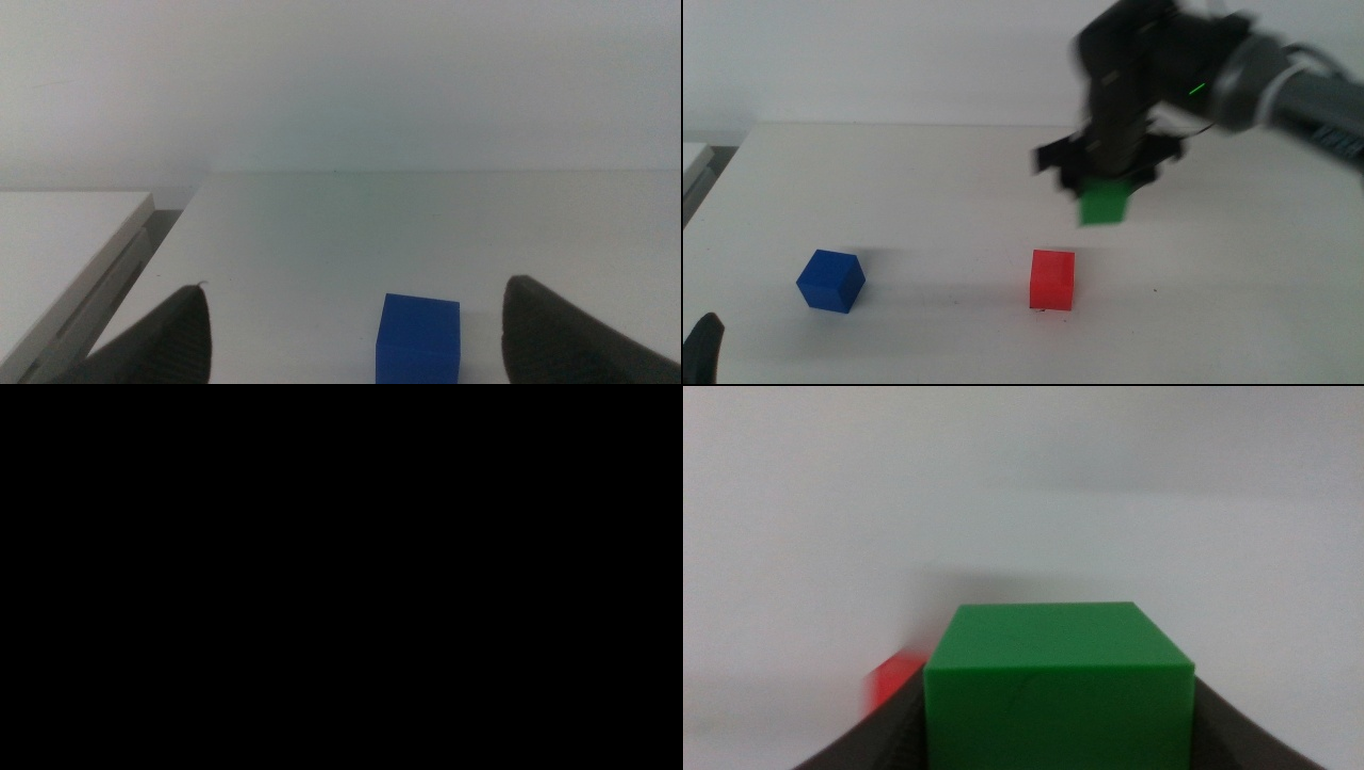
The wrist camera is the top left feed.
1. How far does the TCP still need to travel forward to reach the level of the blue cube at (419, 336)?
14.4 centimetres
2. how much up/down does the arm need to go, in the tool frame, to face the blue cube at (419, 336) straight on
11.6 centimetres down
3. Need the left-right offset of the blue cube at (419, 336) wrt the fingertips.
4.5 centimetres to the right
